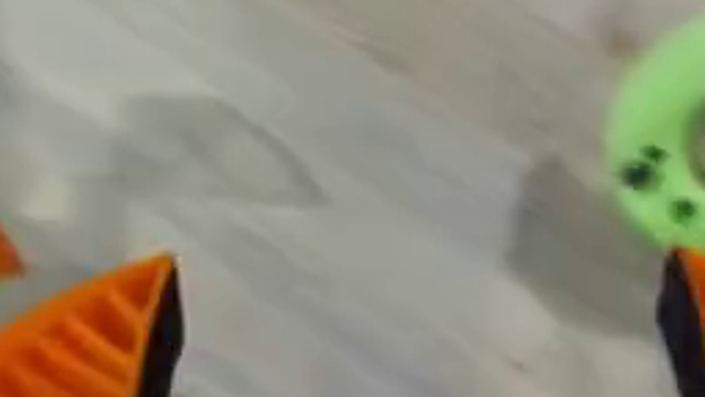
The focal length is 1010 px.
> Determine the distance from pixel [362, 1] to pixel [276, 183]. [centimeters] Just the number.
8.4
> What depth would a depth sensor at the camera report for pixel [362, 1] (centimeters)? Just the number.
40.2
> How far back from the lens is pixel [59, 106] (centimeters)? Just the number.
47.2
> How much is the distance from pixel [480, 216] to pixel [117, 20] (centimeters)? Just the number.
18.6
> What's the z-distance of pixel [480, 216] from the camera (centimeters)? Just the number.
39.1
> quick check: pixel [117, 20] or pixel [543, 243] closer to cam?
pixel [543, 243]
> Distance of pixel [296, 221] from the lens (centimeters)? Just the number.
42.6
